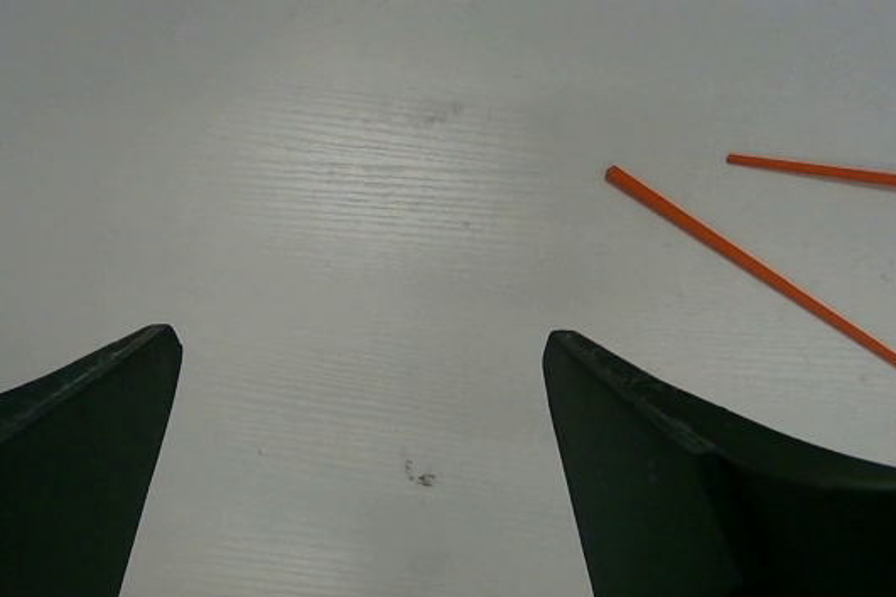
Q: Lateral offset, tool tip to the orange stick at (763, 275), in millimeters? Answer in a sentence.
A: The left-right offset of the orange stick at (763, 275) with respect to the end effector is 192 mm right.
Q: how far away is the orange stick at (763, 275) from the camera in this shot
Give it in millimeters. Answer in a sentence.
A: The estimated depth of the orange stick at (763, 275) from the camera is 323 mm.
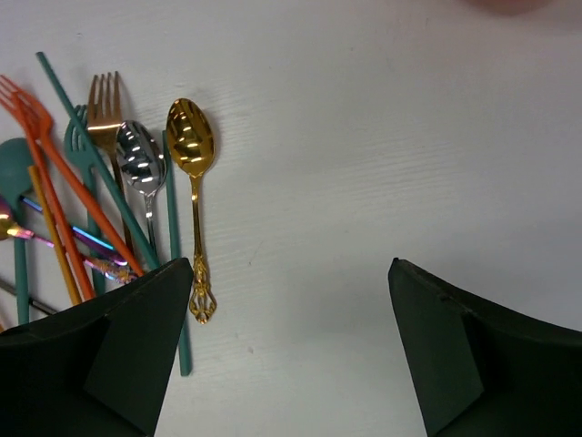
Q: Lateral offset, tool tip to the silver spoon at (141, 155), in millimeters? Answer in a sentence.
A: The left-right offset of the silver spoon at (141, 155) with respect to the end effector is 101 mm left.
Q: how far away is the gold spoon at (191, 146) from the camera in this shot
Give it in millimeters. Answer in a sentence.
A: The estimated depth of the gold spoon at (191, 146) from the camera is 243 mm.
